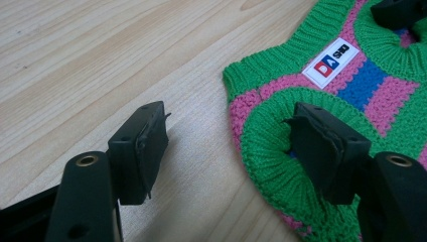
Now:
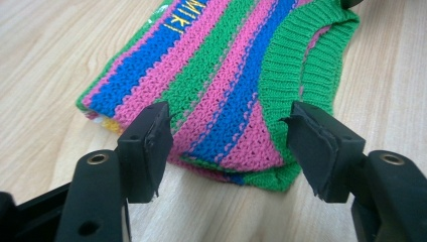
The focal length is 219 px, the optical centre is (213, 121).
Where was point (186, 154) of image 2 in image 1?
moved
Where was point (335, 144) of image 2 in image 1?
on the gripper
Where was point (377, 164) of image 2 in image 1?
on the gripper
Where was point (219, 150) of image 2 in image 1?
moved
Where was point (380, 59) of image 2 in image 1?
out of view
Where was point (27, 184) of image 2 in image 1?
out of view
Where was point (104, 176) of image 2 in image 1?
on the gripper
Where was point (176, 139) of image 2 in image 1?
moved
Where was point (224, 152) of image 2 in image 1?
moved
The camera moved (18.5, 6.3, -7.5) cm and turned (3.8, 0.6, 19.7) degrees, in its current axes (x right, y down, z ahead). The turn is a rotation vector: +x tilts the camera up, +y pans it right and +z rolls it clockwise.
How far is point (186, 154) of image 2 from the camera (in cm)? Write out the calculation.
Same point in image 1: it moved, so can't triangulate
Estimated depth ≈ 10.0 cm
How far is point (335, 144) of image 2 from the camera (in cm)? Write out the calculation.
Same point in image 1: it moves with the camera, so can't triangulate
Estimated depth ≈ 7.0 cm
